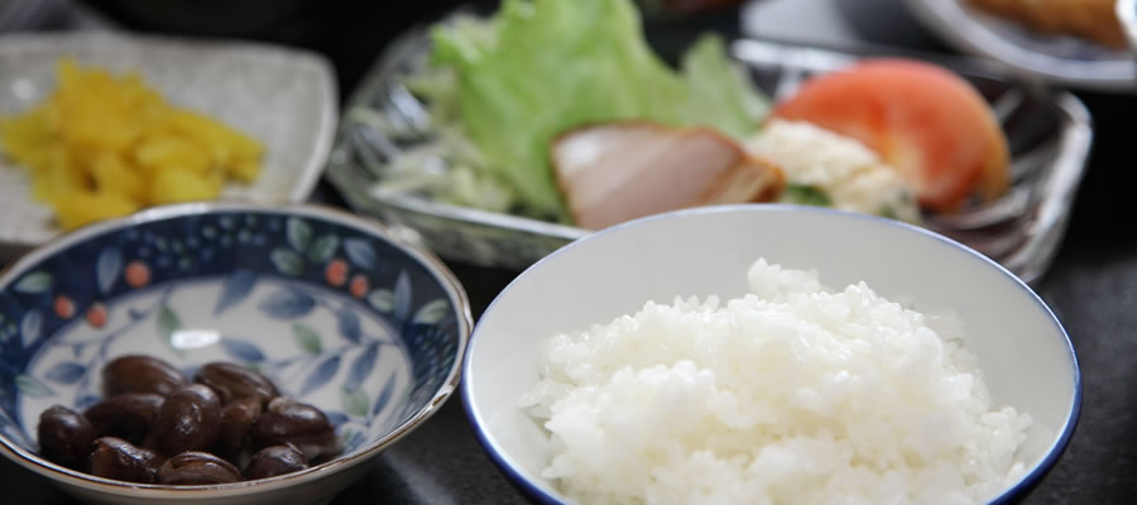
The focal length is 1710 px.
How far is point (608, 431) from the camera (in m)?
0.29
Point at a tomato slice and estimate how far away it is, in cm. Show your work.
Location: (914, 125)
Edges: (810, 80), (1007, 171)
Span in the image = √((1007 - 810)² + (171 - 80)²) = 217 px
Actual span ≈ 5.5 cm
Depth = focal length × actual span / span in the image = 1710 × 5.5 / 217 = 43.3 cm
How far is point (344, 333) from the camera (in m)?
0.37
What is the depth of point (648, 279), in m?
0.34
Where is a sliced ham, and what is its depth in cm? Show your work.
Location: (653, 171)
Edges: (555, 171), (780, 171)
Span in the image = 780 - 555 = 225 px
Actual span ≈ 5.4 cm
Depth = focal length × actual span / span in the image = 1710 × 5.4 / 225 = 41.0 cm
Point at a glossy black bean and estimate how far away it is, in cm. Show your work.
Location: (294, 428)
Edges: (257, 419), (337, 441)
Span in the image = √((337 - 257)² + (441 - 419)²) = 83 px
Actual span ≈ 1.6 cm
Depth = focal length × actual span / span in the image = 1710 × 1.6 / 83 = 33.0 cm
